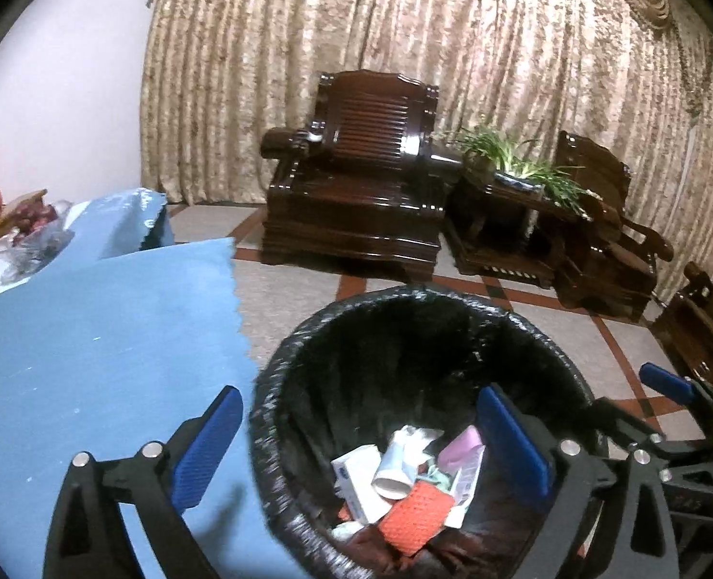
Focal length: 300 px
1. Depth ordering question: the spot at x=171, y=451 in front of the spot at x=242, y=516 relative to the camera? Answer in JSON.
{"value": true}
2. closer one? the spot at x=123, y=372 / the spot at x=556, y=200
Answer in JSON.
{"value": "spot at x=123, y=372"}
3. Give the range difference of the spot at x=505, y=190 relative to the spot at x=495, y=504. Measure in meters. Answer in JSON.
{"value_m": 0.979}
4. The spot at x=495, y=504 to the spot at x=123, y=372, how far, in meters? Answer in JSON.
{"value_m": 0.470}
